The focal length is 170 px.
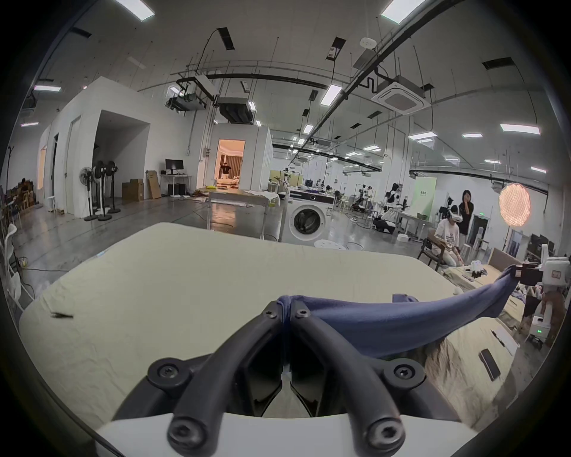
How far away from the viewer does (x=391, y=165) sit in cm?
585.8

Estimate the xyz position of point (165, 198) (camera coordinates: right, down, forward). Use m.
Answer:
(-3.872, -0.997, 4.471)

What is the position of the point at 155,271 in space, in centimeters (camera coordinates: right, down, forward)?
(-48.5, 15.9, 49.1)

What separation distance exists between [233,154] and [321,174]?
4.147 m

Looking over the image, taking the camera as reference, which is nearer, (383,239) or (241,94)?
(383,239)

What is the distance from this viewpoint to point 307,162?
766.5 cm

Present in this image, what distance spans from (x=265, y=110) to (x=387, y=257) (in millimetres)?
9280

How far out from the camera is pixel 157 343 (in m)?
0.253

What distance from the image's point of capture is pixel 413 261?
1.035m

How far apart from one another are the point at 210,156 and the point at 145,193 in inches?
123.12

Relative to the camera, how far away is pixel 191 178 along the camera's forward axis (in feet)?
18.238

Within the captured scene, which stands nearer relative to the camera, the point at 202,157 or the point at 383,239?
the point at 383,239

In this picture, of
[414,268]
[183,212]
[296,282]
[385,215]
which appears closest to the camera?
[296,282]

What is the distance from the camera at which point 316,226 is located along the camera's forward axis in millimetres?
2208

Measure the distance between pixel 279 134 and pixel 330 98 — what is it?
16.784 feet

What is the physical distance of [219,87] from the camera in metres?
4.442

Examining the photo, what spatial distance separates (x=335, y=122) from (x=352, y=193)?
3989 millimetres

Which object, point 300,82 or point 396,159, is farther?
point 396,159

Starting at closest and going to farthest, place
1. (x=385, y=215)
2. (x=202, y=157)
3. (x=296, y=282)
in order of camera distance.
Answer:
(x=296, y=282), (x=385, y=215), (x=202, y=157)

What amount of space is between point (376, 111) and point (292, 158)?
15.815ft

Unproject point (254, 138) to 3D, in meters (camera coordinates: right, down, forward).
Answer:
(-1.253, -3.622, 6.057)

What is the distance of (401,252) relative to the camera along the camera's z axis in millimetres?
3031

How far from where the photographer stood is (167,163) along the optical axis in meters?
4.270
